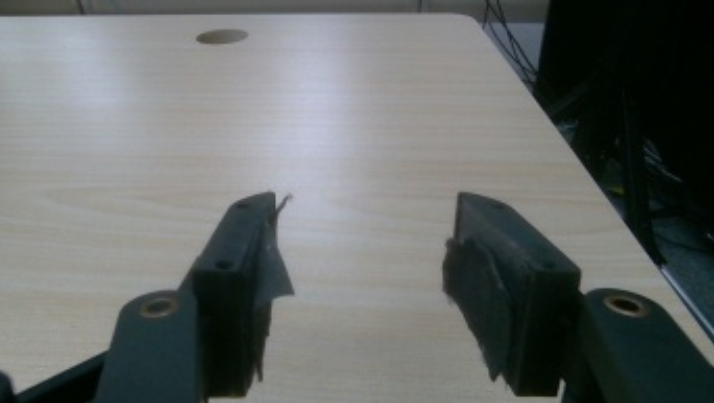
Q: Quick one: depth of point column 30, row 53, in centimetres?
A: 50.0 centimetres.
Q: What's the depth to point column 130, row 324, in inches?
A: 2.4 inches.
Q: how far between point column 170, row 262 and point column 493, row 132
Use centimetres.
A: 23.9 centimetres.
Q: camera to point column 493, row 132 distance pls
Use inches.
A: 13.3 inches.
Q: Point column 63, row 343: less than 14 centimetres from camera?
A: No.
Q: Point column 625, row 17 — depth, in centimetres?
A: 109.8 centimetres.
